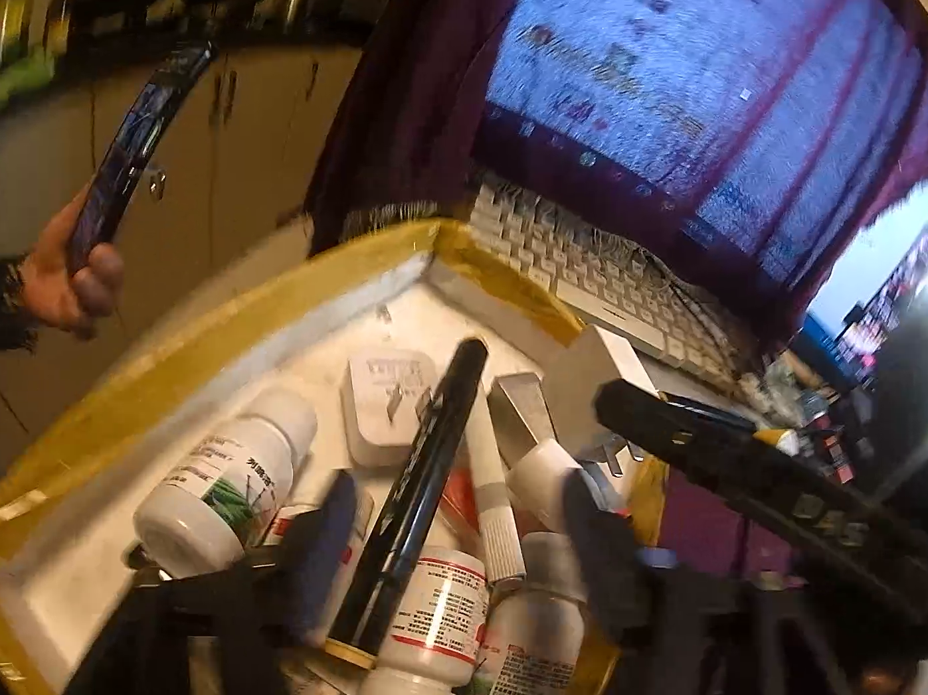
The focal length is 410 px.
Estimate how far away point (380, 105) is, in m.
0.23
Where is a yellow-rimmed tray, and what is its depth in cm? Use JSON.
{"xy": [141, 376], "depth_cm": 10.5}
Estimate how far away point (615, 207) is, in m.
0.31
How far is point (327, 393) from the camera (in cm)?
18.2
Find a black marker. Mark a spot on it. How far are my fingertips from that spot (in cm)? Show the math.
Where the fingertips would meet: pixel (454, 479), depth ≈ 13.1 cm
Black marker: pixel (417, 488), depth ≈ 12.9 cm
Forward = object depth - fingertip depth = 12.9 - 13.1 = -0.2 cm
Right of the fingertips ≈ -1.2 cm
Down from the fingertips ≈ 0.3 cm
Distance = √(forward² + right² + down²) = √((-0.2)² + (-1.2)² + 0.3²) = 1.3 cm
